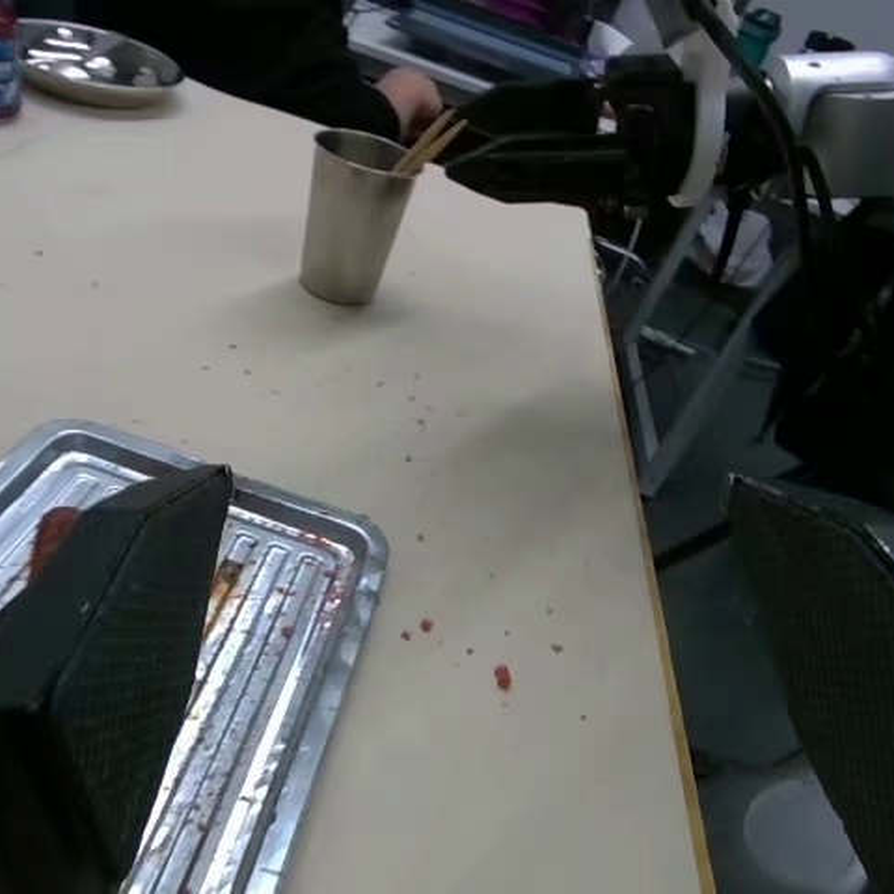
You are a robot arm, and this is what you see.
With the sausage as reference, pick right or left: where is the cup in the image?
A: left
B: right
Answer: B
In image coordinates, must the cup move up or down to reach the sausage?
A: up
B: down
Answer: B
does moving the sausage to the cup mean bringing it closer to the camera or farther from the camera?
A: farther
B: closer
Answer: A
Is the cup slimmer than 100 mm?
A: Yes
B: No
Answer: A
